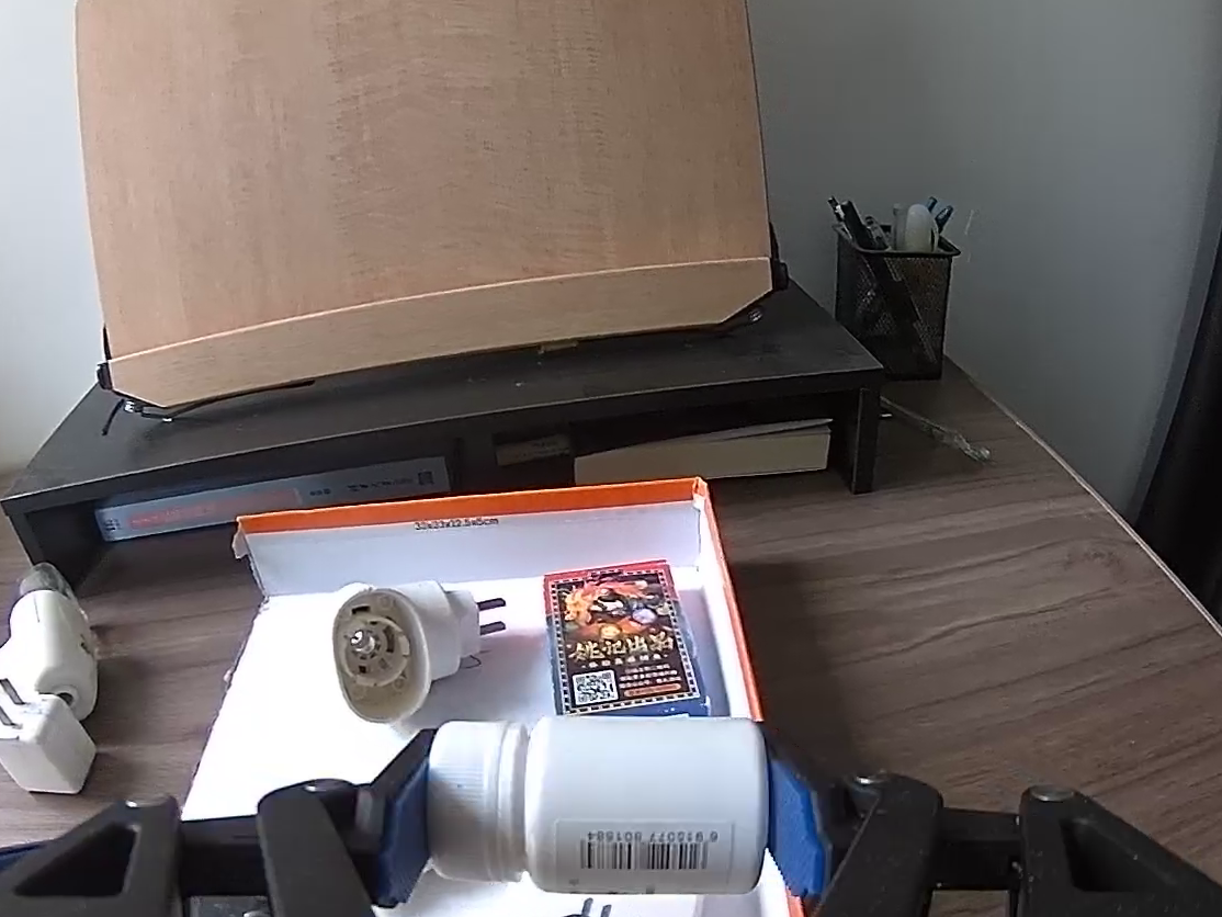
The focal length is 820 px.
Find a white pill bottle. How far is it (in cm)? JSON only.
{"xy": [586, 803], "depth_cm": 11.3}
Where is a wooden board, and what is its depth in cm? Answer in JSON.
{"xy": [452, 120], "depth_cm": 39.0}
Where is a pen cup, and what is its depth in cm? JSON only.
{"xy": [891, 297], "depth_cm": 51.8}
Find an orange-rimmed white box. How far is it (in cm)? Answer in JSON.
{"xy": [281, 728], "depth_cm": 32.8}
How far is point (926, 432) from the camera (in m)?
0.487
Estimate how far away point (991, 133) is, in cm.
52.7
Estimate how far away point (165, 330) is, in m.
0.412
